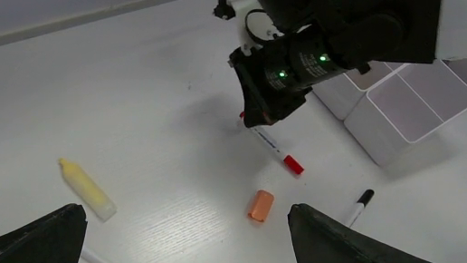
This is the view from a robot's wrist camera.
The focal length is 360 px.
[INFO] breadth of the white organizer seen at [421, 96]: 0.097 meters.
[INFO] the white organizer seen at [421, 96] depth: 0.516 meters.
